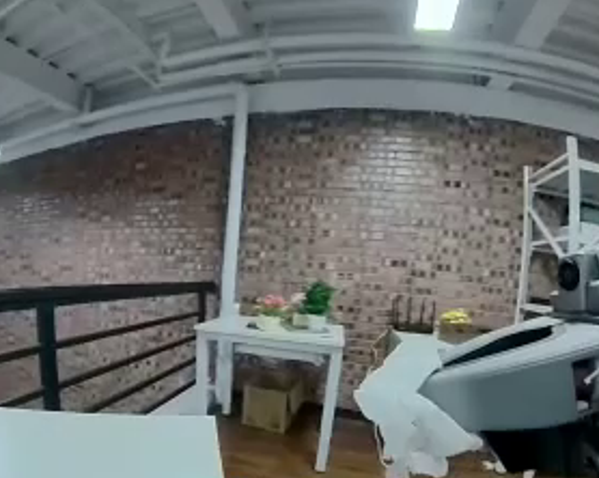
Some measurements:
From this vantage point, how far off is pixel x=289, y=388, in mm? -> around 2052 millimetres
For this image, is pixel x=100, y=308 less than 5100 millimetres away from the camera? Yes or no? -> yes
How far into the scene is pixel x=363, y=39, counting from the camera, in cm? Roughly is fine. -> around 211 centimetres
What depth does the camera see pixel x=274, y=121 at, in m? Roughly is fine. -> around 2.76 metres
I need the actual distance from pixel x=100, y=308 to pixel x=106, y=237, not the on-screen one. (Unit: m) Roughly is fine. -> around 0.71 metres
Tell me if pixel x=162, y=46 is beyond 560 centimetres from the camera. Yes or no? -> no
